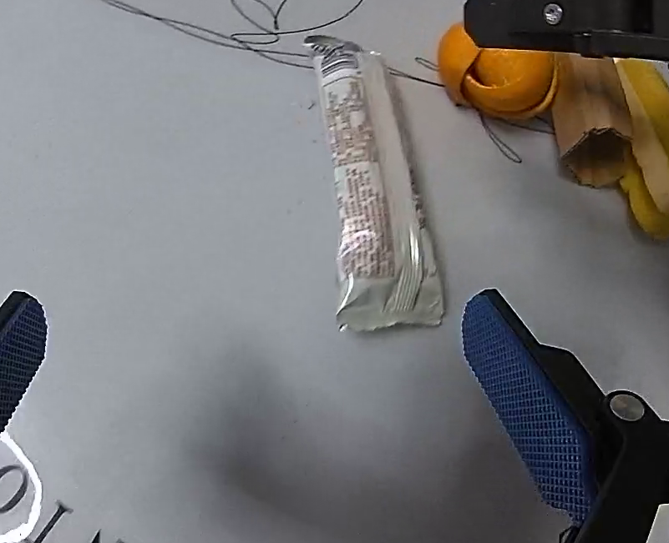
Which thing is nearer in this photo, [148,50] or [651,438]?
[651,438]

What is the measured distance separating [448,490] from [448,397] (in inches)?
1.51

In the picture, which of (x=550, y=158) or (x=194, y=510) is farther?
(x=550, y=158)

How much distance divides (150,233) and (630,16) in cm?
18.1

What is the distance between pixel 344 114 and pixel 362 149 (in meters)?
0.018

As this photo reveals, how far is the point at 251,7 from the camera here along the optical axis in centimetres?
25.2

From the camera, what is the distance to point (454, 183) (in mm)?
239

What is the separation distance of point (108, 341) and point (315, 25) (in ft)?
0.633

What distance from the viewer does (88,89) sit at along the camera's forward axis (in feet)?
0.699

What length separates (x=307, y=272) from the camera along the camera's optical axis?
0.208 m

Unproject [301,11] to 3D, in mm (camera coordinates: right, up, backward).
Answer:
(-16, 142, -258)

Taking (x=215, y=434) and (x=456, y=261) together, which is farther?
(x=456, y=261)

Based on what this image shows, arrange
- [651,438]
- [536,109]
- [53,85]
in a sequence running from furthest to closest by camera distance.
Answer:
[536,109] > [53,85] > [651,438]

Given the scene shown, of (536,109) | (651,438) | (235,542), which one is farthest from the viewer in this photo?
(536,109)

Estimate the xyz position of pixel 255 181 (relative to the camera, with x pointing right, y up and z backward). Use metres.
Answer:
(-0.034, 0.038, -0.216)

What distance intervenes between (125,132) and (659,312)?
0.942 feet

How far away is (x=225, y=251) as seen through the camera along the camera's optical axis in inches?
7.99

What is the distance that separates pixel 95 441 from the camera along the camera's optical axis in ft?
0.547

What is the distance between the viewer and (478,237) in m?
0.231

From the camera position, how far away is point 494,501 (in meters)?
0.192

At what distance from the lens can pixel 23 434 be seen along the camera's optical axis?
0.160m

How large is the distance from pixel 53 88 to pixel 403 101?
0.575 feet

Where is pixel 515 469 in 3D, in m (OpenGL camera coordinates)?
(0.077, -0.086, -0.198)
